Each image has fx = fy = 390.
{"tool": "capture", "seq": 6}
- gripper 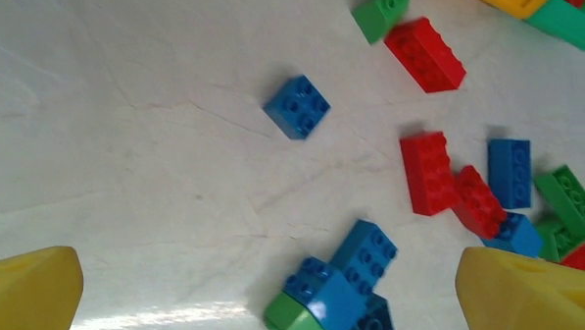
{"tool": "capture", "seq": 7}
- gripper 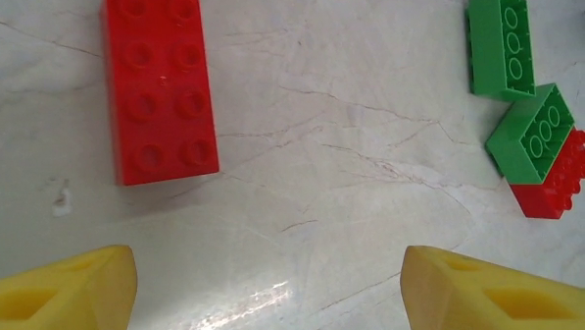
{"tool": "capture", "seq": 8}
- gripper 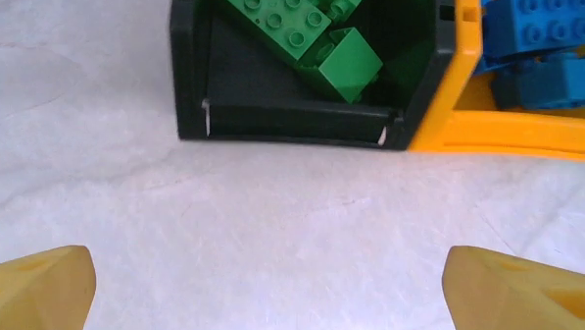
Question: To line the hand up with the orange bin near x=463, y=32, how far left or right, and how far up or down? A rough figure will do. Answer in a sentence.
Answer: Move the gripper 0.08 meters to the right and 0.03 meters up.

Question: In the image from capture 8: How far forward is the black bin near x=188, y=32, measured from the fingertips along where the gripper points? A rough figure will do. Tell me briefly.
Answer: Something like 0.09 meters.

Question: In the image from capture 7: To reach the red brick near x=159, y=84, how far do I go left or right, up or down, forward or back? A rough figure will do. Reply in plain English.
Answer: Approximately 0.04 meters to the left, 0.03 meters up and 0.05 meters forward.

